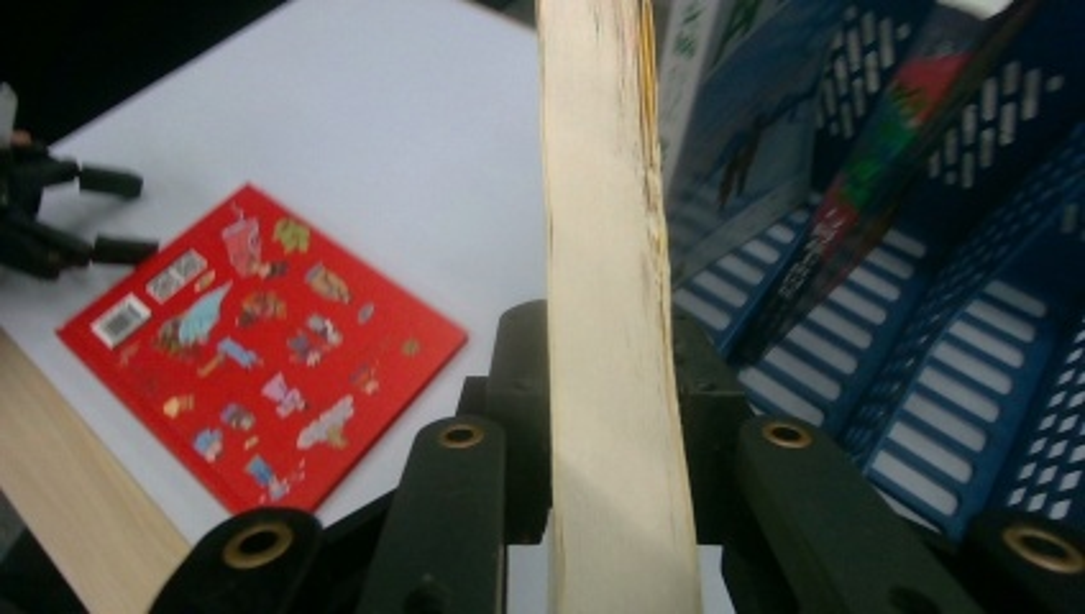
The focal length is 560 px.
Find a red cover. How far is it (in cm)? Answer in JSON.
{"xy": [257, 344], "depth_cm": 38.3}
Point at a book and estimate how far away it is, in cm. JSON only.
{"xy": [623, 556], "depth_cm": 6.7}
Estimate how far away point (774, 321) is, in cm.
31.8
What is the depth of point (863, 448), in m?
0.271
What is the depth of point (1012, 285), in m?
0.386
